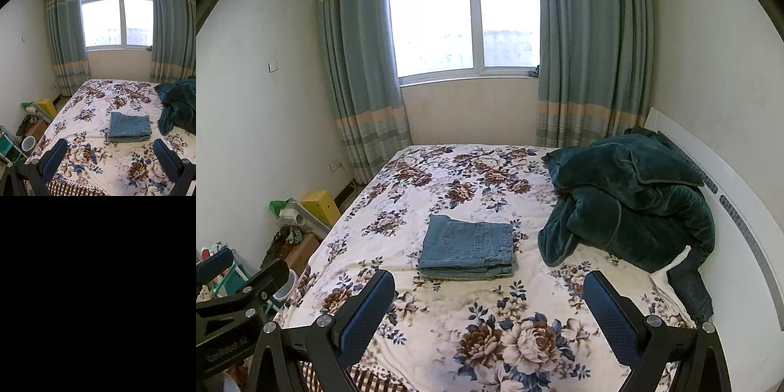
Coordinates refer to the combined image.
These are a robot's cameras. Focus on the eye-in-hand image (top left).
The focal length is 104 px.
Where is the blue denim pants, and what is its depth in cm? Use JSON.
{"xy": [130, 127], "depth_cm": 75.5}
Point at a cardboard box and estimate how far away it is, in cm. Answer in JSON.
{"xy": [37, 129], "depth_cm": 125.5}
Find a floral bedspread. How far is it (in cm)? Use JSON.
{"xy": [109, 163], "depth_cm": 64.8}
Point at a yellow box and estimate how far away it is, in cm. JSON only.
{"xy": [47, 106], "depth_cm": 152.9}
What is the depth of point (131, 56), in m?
1.552
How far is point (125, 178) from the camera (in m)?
0.554
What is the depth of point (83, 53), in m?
1.611
